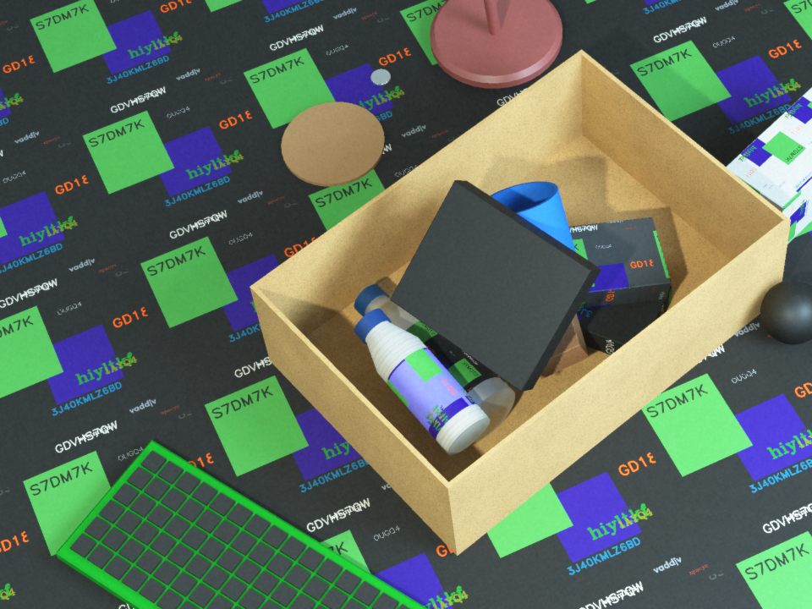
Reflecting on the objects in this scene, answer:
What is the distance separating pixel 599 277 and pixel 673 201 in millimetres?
141

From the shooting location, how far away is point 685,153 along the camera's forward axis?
5.560ft

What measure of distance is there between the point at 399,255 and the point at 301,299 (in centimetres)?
11.5

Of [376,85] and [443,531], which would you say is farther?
[376,85]

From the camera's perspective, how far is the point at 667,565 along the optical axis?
5.218 feet

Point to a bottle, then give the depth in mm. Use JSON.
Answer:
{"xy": [422, 383], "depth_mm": 1590}

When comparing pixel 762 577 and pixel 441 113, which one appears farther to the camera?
pixel 441 113

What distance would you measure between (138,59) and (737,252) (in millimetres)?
638

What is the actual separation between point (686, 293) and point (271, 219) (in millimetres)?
396

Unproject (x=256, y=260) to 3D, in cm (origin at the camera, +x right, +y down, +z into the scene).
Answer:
(-13.9, -4.1, 179.4)

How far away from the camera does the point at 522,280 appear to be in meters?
1.571

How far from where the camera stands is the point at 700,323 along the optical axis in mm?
1638

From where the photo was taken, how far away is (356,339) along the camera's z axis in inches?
68.23

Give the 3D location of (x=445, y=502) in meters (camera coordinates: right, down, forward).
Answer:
(0.031, 0.158, 1.540)

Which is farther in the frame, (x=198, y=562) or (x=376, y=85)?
(x=376, y=85)

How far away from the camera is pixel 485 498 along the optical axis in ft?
5.161

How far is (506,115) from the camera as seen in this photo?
1.723 m

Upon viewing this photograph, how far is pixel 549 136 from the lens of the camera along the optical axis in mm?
1800
